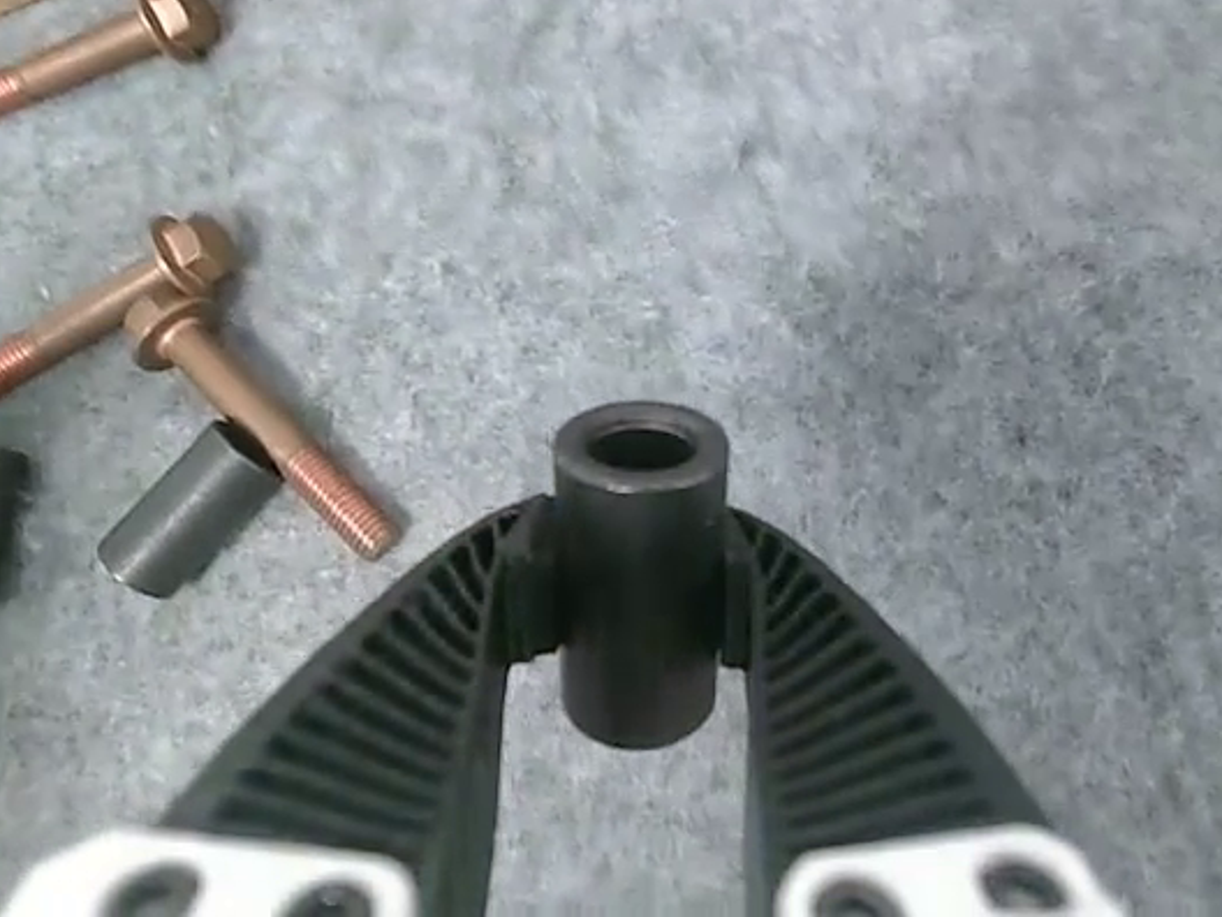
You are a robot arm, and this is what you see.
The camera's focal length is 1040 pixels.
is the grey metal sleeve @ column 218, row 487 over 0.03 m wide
no
